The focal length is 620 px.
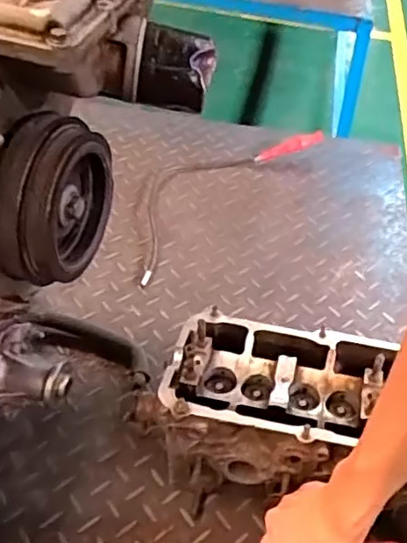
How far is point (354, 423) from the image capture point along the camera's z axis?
0.600 m

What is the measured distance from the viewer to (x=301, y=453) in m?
0.568

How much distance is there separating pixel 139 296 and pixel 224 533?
0.360 m

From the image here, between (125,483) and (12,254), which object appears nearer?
(12,254)

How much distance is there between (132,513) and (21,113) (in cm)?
40.3

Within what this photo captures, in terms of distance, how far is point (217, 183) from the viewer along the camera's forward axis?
110.1cm

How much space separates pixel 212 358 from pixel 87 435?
0.604 feet

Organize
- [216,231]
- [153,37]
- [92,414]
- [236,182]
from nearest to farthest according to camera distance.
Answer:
1. [153,37]
2. [92,414]
3. [216,231]
4. [236,182]

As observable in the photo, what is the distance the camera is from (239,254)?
37.45 inches

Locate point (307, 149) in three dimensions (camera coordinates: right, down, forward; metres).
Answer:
(0.191, -0.220, 1.132)

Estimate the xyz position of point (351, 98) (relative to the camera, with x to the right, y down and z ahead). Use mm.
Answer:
(447, -518, 1869)

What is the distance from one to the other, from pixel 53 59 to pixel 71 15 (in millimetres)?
36

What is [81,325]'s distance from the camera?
814 millimetres

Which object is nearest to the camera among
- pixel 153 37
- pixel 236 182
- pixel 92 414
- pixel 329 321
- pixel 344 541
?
pixel 344 541

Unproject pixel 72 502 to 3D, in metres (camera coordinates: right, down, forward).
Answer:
(-0.135, 0.242, 0.663)

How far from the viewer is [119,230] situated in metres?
0.985

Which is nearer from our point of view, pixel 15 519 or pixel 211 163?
pixel 15 519

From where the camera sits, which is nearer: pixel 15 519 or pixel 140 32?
pixel 140 32

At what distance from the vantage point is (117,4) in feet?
1.635

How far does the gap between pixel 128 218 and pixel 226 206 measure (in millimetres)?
161

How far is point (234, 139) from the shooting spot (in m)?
1.182

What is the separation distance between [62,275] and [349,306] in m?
0.453

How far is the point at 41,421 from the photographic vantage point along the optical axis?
0.718 m
